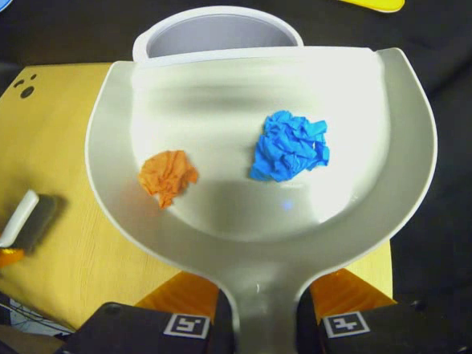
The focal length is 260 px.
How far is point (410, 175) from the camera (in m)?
0.13
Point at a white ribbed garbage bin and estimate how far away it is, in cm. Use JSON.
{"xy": [216, 34], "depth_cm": 38.4}
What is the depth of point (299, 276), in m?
0.10
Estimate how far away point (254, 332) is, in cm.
7.5
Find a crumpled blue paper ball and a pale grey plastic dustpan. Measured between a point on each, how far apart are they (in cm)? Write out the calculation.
Crumpled blue paper ball: at (290, 145), depth ≈ 16.2 cm
Pale grey plastic dustpan: at (389, 164), depth ≈ 15.1 cm
Gap across the image ≈ 6.6 cm
Depth gap = 16.2 - 15.1 = 1.1 cm
Straight-line distance = √(gap across the image² + depth gap²) = √(6.6² + 1.1²) = 6.7 cm
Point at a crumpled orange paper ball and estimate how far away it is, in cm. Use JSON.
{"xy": [167, 175], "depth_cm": 16.5}
